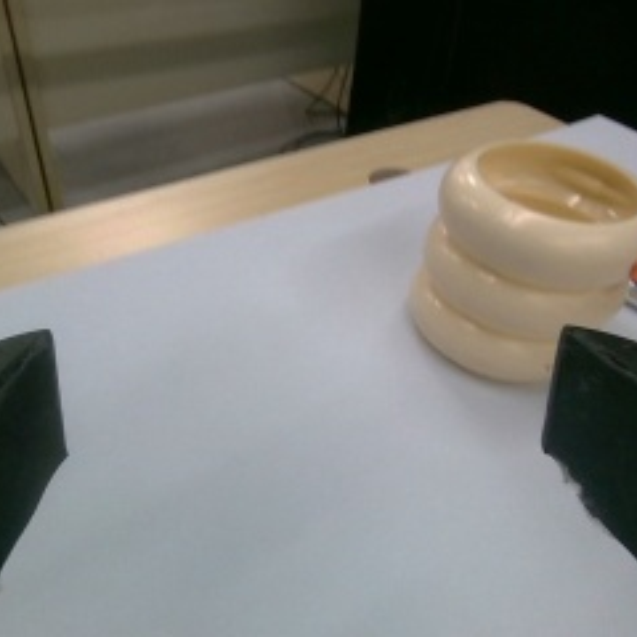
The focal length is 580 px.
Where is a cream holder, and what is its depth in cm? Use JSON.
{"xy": [550, 221], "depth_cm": 24.6}
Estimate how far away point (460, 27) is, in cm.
129.3
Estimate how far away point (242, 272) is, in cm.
36.7
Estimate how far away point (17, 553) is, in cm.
22.8
